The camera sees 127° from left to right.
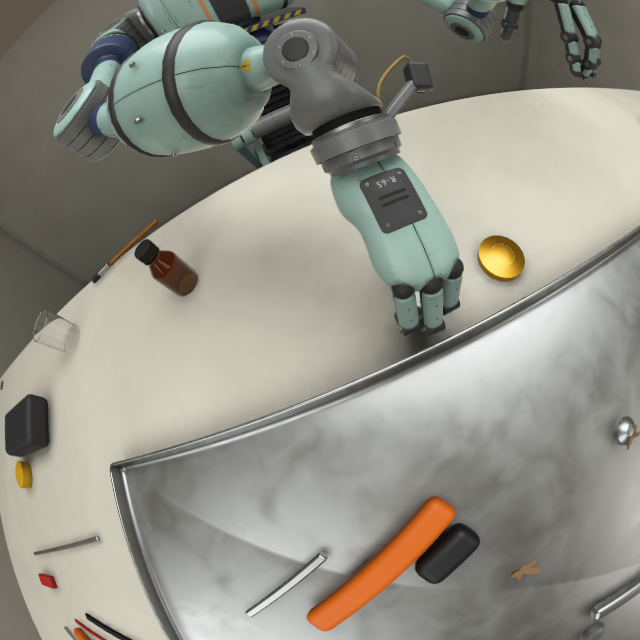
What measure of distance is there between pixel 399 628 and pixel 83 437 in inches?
20.52

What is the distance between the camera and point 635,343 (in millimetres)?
184

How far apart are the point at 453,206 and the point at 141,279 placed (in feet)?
1.600

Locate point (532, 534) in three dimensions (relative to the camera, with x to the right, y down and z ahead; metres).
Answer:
(0.196, 0.198, 0.162)

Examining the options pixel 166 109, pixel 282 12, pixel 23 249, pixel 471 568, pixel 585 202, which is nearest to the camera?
pixel 166 109

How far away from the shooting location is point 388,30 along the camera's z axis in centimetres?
99.2

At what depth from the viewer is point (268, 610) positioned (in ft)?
0.627

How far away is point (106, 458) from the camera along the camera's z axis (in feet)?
1.039

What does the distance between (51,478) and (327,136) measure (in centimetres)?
72.0

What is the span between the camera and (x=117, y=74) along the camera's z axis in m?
0.131

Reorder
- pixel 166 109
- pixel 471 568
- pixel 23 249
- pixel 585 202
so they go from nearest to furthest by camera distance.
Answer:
pixel 166 109 < pixel 471 568 < pixel 585 202 < pixel 23 249

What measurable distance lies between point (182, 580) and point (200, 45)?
517mm

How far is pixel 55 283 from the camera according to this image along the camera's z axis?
57.88 inches

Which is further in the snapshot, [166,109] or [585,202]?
[585,202]

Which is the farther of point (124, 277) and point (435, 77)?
point (435, 77)

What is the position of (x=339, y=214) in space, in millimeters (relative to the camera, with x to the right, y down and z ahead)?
(25, -135, 354)

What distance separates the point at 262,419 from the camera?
9.98 inches

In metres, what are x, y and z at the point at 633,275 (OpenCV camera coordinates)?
(0.395, -0.056, 0.206)

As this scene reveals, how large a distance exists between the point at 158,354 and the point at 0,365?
1638mm

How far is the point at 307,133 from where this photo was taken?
0.561ft

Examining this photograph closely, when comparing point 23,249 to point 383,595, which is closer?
point 383,595

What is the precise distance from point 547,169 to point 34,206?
2326 millimetres

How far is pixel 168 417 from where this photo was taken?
0.313 meters
